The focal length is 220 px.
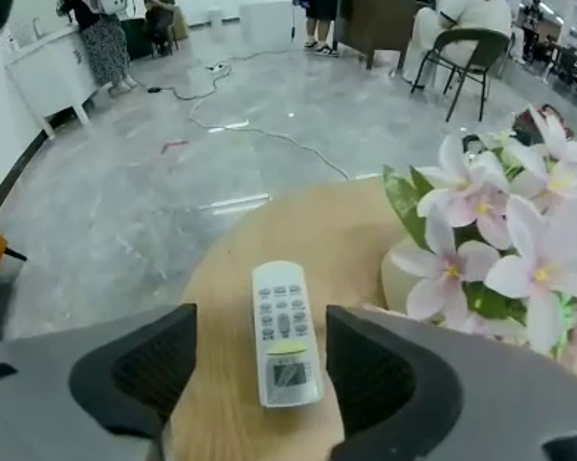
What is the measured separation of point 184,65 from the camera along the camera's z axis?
196.3cm

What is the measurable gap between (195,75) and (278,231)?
2271 mm

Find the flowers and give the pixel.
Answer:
(524, 239)

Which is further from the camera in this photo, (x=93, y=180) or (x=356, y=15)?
(x=356, y=15)

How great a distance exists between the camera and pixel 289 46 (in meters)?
2.282

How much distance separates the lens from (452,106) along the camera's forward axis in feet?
4.032

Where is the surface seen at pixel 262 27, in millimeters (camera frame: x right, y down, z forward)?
(-264, -2777, 2302)

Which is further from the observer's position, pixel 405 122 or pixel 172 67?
pixel 172 67

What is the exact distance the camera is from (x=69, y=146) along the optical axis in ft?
3.699

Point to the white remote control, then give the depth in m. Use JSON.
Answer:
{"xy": [284, 332], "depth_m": 0.193}

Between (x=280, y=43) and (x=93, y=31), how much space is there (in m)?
2.282

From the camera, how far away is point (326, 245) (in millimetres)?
269

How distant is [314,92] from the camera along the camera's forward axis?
4.788 ft

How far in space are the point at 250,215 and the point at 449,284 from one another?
229 mm

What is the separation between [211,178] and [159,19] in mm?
3364

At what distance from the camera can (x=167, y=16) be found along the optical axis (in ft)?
6.808

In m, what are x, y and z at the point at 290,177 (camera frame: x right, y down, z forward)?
(0.013, -0.232, 0.963)

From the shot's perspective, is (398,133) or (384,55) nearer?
(398,133)

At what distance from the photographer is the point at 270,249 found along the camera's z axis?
264 millimetres
